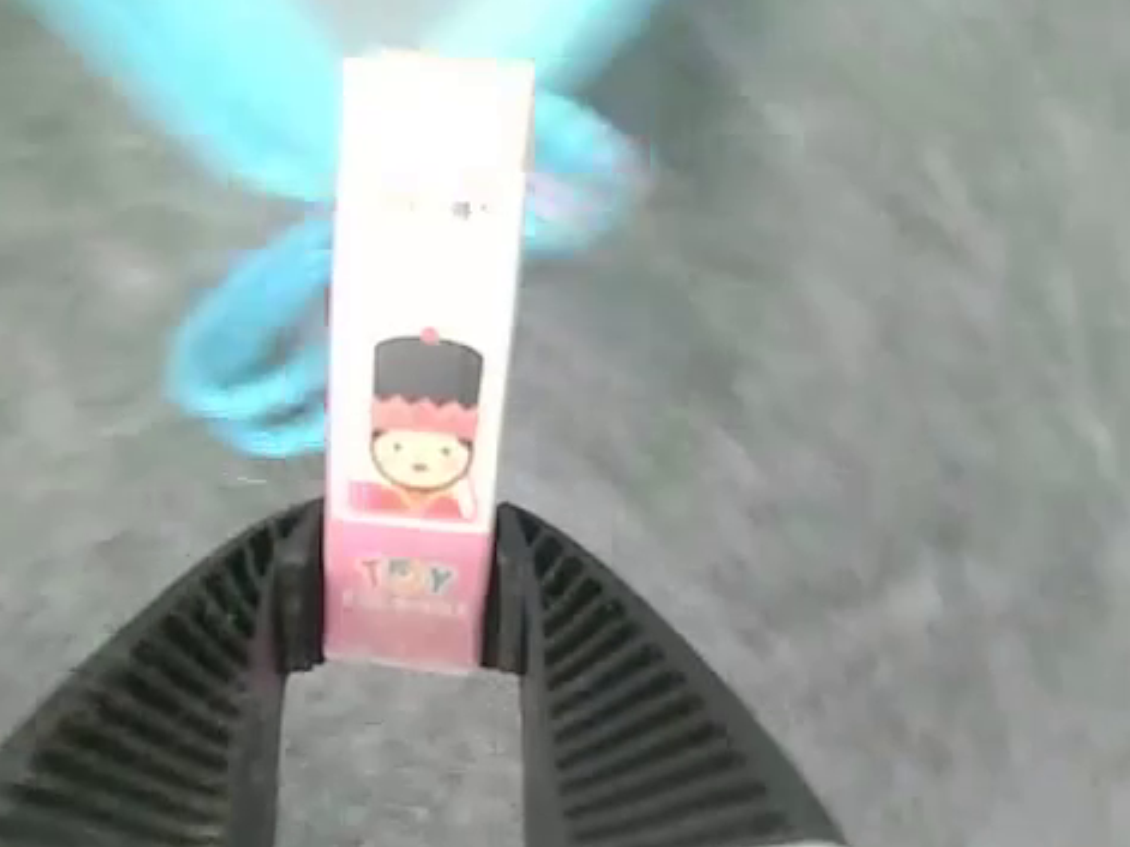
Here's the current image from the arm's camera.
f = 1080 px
Before I do anything, I need to know how wide the small pink-and-white eraser is. Use a full sentence. Answer: To grasp the small pink-and-white eraser, the gripper must open about 1.9 cm.
Checking: how far is the small pink-and-white eraser from my camera right now? Use a full sentence. Answer: The distance between the lens and the small pink-and-white eraser is 11.0 cm.
Roughly how long would you say the small pink-and-white eraser is? Use a full sentence. Answer: Based on the photo, the length of the small pink-and-white eraser is estimated at 6.7 cm.
